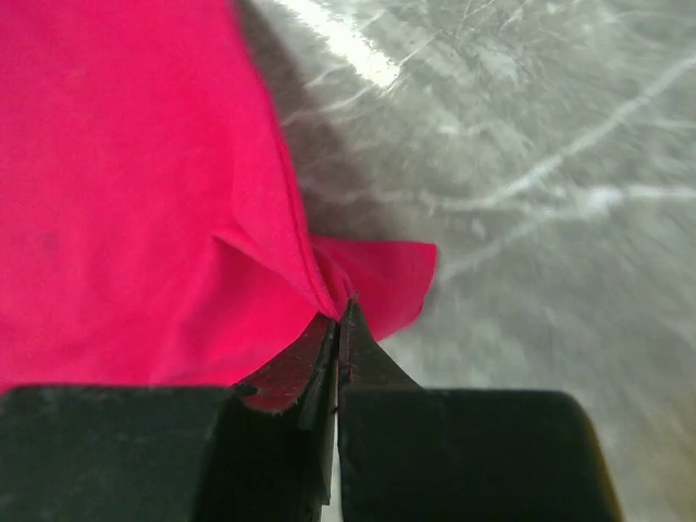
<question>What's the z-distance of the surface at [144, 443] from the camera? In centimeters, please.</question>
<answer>3.1 centimeters</answer>
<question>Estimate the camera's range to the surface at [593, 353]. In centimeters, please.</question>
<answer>21.6 centimeters</answer>
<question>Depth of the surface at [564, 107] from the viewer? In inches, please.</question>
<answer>7.5 inches</answer>
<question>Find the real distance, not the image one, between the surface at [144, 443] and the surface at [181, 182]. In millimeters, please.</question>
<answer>220 millimeters</answer>
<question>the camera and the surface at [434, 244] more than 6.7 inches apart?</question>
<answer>yep</answer>
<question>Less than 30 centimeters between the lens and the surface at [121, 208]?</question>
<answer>yep</answer>
